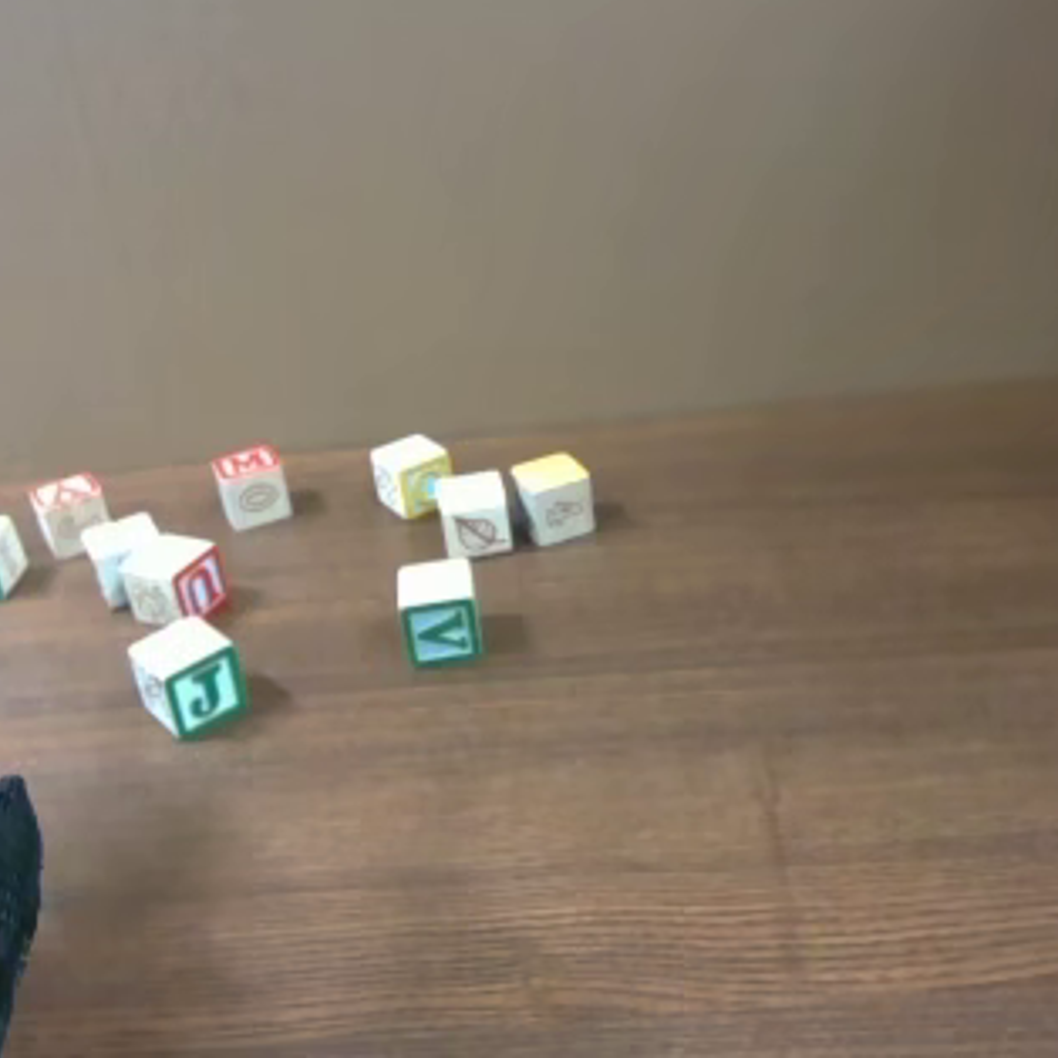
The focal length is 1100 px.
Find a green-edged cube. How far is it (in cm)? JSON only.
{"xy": [190, 682], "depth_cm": 40.7}
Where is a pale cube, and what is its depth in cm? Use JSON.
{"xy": [251, 470], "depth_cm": 56.1}
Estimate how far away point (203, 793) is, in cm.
38.4
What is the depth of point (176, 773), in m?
0.395
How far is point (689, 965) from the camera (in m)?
0.303
